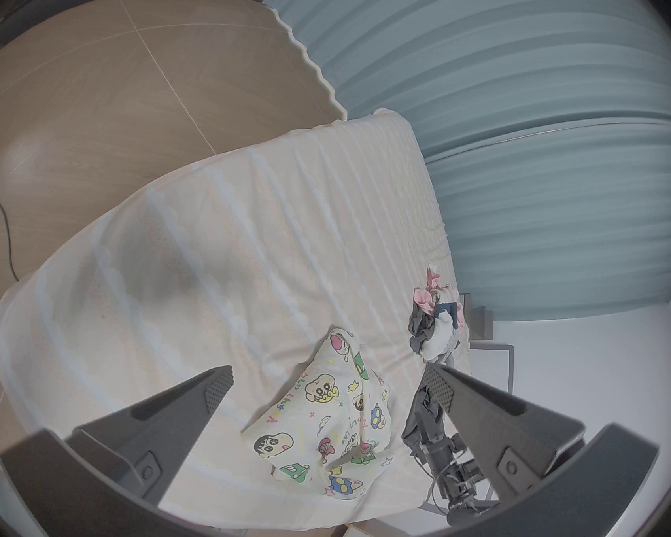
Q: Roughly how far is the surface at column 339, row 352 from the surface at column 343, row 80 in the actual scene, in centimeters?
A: It's about 158.7 centimeters.
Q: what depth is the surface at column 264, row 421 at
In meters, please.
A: I'd say 0.203 meters.
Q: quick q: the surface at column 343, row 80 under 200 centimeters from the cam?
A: Yes.
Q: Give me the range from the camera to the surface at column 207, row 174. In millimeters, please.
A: It's about 213 millimeters away.
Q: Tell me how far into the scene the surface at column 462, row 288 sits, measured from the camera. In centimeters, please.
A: Close to 178.6 centimeters.
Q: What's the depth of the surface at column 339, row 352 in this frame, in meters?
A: The depth is 0.303 meters.
